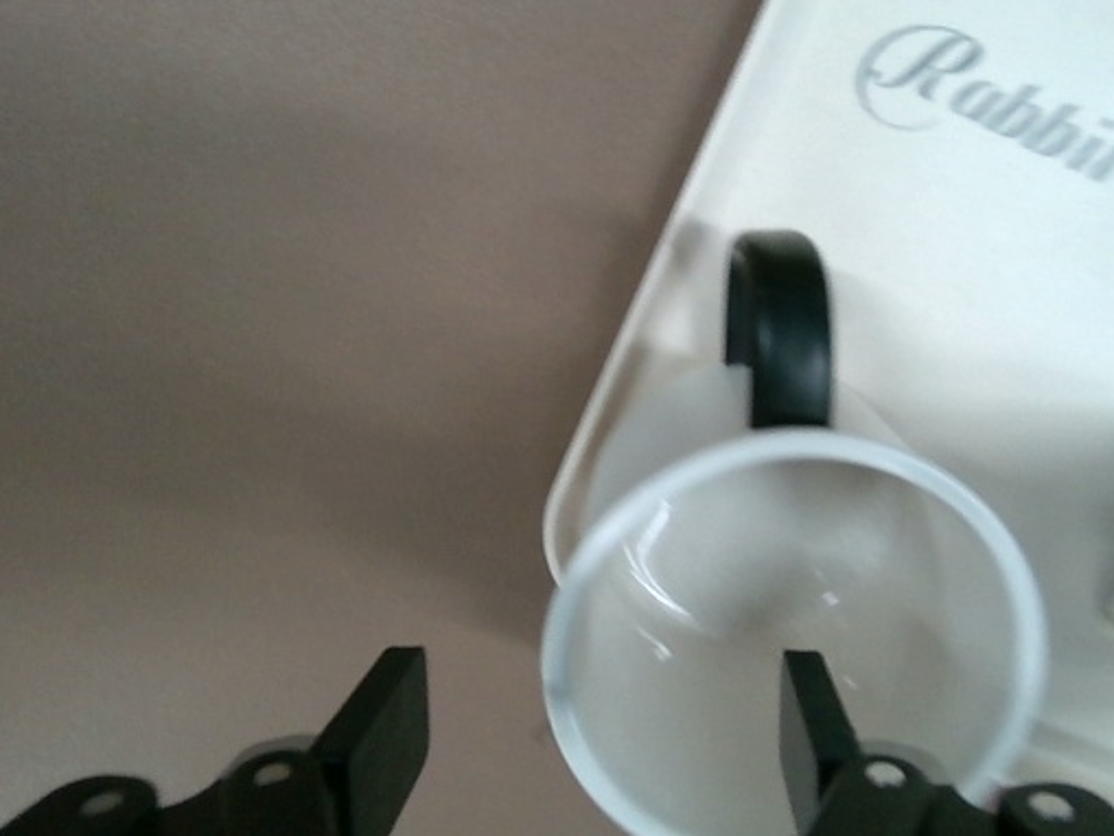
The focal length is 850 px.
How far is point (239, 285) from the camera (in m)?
0.229
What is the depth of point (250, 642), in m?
0.256
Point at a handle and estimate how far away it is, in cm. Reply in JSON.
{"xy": [775, 292], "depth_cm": 15.8}
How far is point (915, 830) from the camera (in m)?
0.103
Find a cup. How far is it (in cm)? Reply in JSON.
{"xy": [767, 521], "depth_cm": 24.4}
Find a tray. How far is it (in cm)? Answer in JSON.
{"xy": [1053, 138], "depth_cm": 21.9}
